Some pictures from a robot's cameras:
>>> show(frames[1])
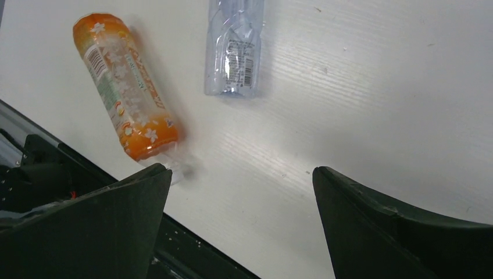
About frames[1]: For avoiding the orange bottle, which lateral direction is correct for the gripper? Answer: right
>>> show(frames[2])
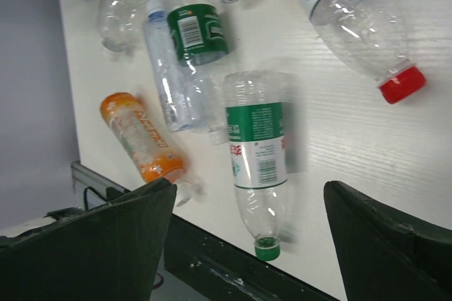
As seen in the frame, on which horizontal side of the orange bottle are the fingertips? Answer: right
